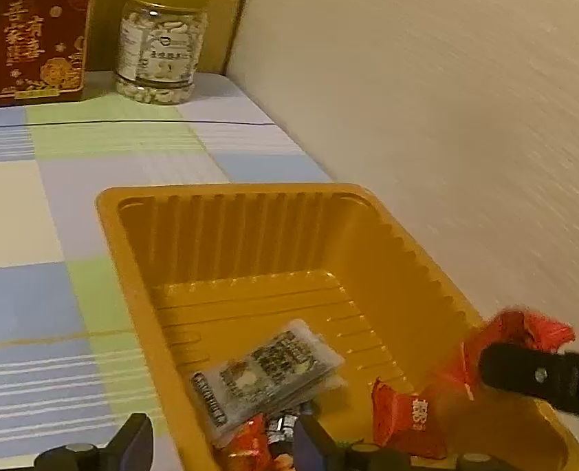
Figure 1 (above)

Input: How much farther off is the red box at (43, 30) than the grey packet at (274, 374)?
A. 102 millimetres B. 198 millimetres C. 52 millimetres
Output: B
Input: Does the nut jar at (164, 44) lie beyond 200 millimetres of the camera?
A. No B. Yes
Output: B
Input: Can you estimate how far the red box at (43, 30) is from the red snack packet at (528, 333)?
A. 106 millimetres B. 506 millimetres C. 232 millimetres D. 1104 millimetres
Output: B
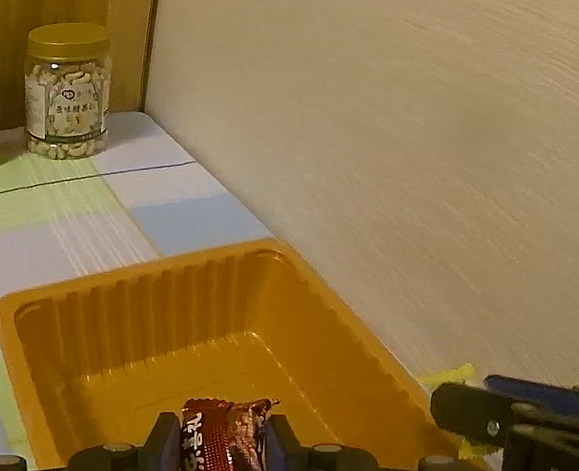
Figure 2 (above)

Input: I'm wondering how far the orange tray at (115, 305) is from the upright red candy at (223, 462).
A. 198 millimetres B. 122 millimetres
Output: A
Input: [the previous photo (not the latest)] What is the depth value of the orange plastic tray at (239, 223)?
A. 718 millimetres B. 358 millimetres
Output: B
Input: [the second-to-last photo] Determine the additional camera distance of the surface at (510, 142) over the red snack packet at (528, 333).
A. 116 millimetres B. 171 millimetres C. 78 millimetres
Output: B
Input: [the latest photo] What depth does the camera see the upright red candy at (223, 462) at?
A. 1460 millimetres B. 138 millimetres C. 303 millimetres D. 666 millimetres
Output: B
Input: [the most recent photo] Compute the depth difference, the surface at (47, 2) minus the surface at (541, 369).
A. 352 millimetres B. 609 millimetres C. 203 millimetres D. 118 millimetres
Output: C
